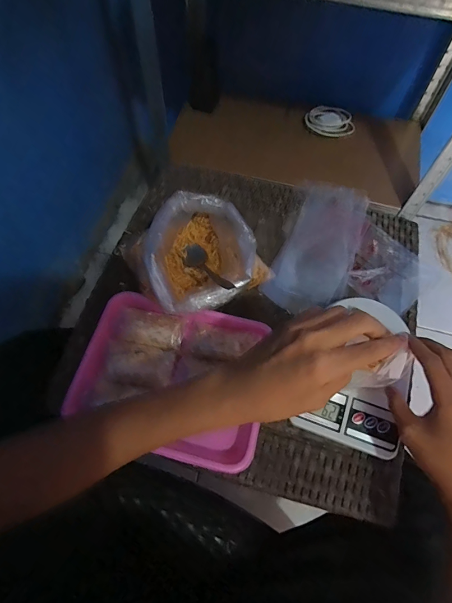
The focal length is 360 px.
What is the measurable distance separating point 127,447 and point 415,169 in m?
0.834

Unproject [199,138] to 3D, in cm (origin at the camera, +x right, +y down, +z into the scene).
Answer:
(-6.0, -37.3, 81.6)

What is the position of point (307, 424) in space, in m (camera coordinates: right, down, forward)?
(0.097, 0.145, 0.422)

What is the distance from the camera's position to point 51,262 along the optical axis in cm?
93.7

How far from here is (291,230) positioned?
55.1 cm

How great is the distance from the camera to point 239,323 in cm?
45.2

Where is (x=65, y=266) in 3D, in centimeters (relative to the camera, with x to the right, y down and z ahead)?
(-44.4, -9.7, 98.7)

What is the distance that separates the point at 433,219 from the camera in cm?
110.8

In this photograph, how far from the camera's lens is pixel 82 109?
0.841 m

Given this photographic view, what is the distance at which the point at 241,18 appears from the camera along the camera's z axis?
2.512 feet

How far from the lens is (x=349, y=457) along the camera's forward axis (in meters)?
0.415

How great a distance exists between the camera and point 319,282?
0.517 meters

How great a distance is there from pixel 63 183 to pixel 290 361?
81.1 centimetres

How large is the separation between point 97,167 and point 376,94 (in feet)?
2.409

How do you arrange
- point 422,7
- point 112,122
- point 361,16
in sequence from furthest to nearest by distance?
point 112,122
point 361,16
point 422,7

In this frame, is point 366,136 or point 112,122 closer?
point 366,136

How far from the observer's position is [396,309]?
0.494m

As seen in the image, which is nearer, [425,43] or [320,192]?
[320,192]

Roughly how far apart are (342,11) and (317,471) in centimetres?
86.7

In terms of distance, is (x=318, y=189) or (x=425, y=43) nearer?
(x=318, y=189)

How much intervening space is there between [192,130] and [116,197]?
359 mm

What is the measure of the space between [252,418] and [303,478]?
17.3 cm

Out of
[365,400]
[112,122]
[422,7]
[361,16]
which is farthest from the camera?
[112,122]
